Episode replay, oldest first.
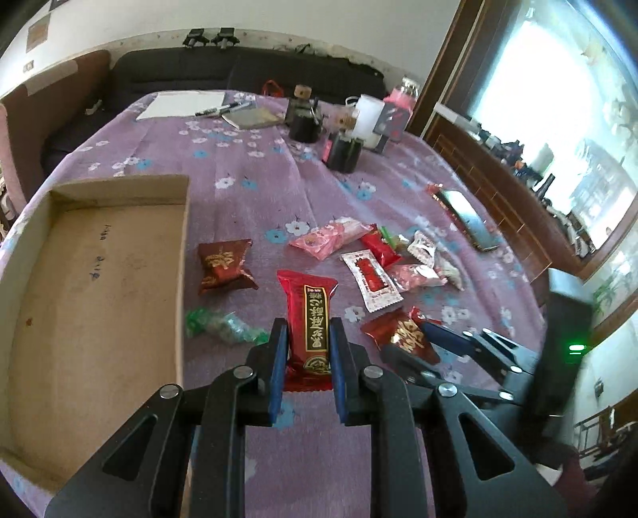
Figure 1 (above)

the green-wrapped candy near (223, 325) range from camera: 17 centimeters
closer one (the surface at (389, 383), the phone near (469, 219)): The surface at (389, 383)
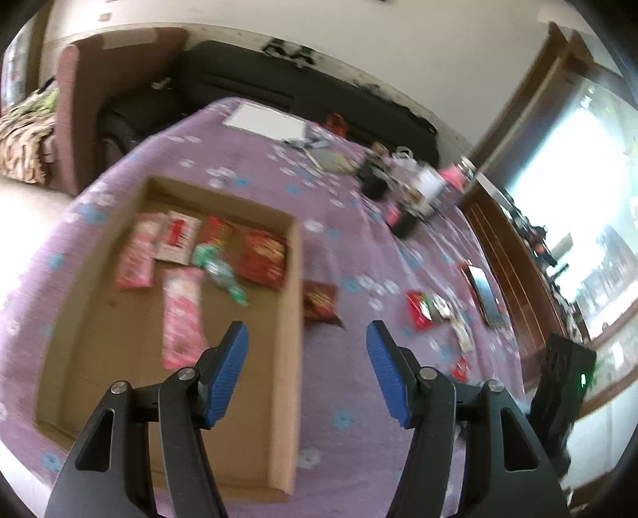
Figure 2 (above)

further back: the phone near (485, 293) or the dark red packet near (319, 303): The phone
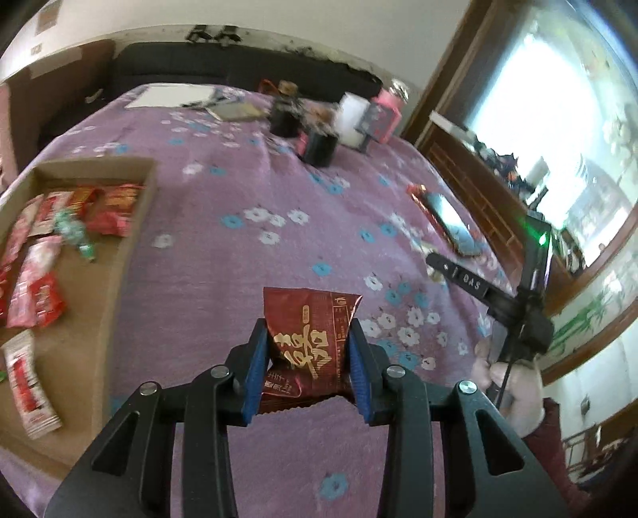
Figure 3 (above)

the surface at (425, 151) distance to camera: 128 centimeters
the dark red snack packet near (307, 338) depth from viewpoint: 10 centimeters
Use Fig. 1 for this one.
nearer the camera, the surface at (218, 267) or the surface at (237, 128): The surface at (218, 267)
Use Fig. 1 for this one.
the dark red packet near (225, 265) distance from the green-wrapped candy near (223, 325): 5 centimeters
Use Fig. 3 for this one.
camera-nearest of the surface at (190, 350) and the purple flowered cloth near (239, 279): The surface at (190, 350)
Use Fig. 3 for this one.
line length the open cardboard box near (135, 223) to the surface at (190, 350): 11 centimeters
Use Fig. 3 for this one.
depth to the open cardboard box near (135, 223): 17 centimeters
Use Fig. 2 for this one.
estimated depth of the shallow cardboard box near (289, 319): 23 centimeters
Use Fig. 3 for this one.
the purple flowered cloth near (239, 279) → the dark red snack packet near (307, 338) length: 12 centimeters
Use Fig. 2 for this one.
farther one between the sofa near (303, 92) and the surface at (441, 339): The sofa near (303, 92)
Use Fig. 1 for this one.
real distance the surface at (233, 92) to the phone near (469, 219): 65 centimeters
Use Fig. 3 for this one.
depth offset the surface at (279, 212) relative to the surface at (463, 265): -8 centimeters
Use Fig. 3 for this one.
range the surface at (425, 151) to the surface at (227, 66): 129 centimeters
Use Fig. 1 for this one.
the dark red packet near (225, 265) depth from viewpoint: 19 centimeters
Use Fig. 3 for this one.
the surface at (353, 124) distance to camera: 44 centimeters
